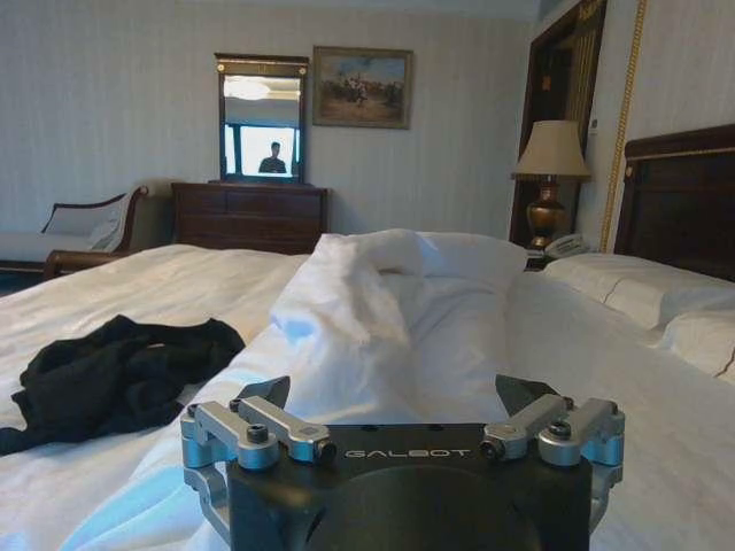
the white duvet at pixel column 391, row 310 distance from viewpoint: 43.0 centimetres
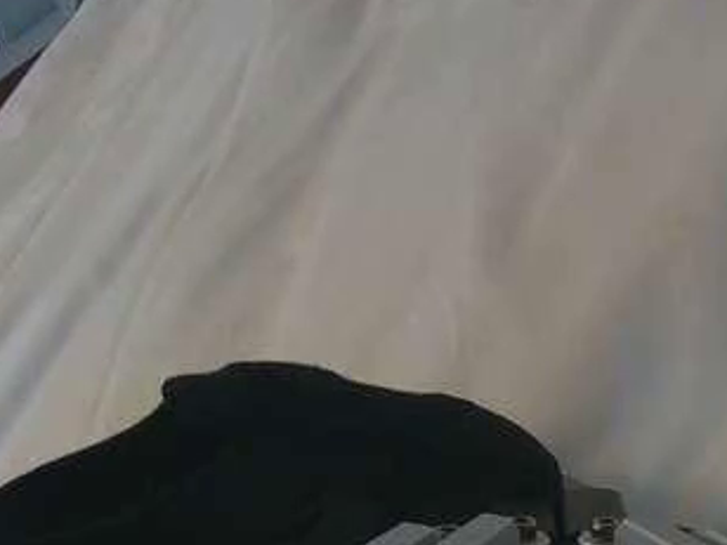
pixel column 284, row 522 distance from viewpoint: 26.9 centimetres
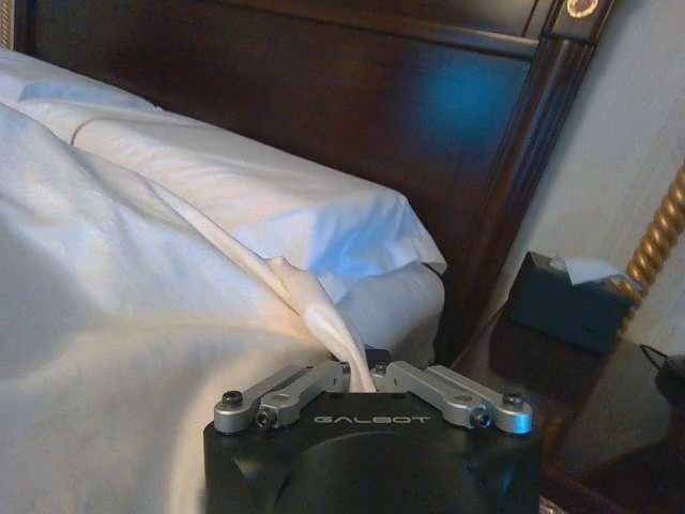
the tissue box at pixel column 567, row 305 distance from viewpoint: 52.1 centimetres
